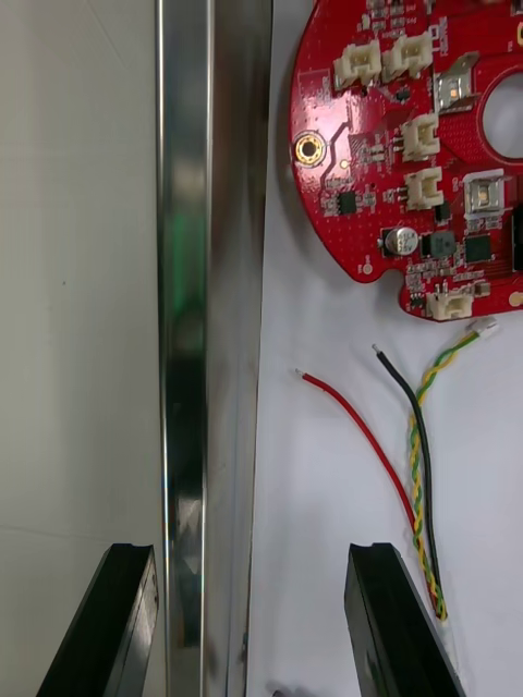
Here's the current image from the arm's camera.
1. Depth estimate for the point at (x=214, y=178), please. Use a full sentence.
The point at (x=214, y=178) sits 8.7 centimetres from the camera.
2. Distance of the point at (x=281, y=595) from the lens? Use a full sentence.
The estimated depth of the point at (x=281, y=595) from the camera is 14.9 centimetres.
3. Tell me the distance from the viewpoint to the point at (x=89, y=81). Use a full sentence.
Along the camera's viewing axis, the point at (x=89, y=81) is 11.1 centimetres out.
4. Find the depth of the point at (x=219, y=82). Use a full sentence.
The point at (x=219, y=82) appears at a camera distance of 8.3 centimetres.
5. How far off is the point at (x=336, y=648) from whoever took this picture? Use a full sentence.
Seen from the camera, the point at (x=336, y=648) lies at a depth of 15.3 centimetres.
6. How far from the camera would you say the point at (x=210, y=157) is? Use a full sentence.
In this image, the depth of the point at (x=210, y=157) is roughly 8.5 centimetres.
